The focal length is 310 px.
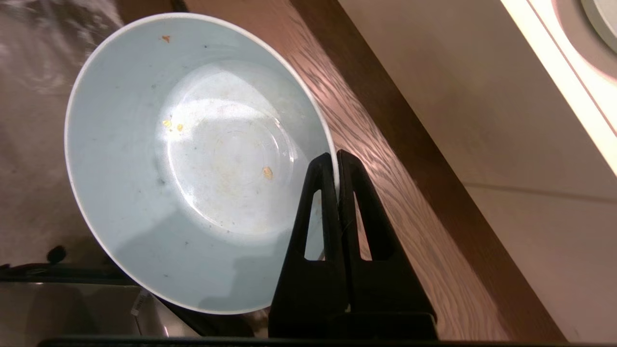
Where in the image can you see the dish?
(192,159)

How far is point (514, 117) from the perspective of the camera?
339 mm

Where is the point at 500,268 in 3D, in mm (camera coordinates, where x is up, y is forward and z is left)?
(-209, 687, -429)

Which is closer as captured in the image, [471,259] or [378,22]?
[378,22]

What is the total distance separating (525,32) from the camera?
0.873 ft

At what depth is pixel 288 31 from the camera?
0.684 meters

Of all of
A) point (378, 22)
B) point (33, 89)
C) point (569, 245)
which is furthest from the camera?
point (33, 89)

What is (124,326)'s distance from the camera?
41.1 centimetres

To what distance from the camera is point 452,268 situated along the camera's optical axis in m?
0.688

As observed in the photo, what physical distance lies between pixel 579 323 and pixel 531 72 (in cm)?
45.2

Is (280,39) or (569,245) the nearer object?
(569,245)

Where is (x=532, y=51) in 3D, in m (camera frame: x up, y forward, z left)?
(0.109, 0.268, -0.196)

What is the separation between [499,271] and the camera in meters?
0.687

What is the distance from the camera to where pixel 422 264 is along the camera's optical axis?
68.7 cm

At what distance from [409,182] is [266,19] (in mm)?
484

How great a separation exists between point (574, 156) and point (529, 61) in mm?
103

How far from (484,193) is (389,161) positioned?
22.1 cm

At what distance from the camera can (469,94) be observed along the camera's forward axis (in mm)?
387
